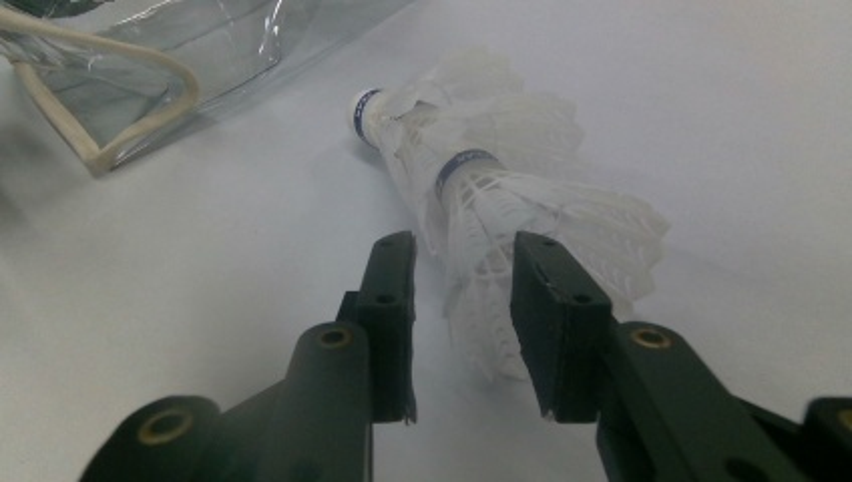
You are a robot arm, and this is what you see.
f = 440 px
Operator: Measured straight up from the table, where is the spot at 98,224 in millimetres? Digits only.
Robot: 0
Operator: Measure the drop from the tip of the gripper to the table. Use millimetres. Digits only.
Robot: 37
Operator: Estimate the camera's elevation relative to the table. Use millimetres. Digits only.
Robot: 131
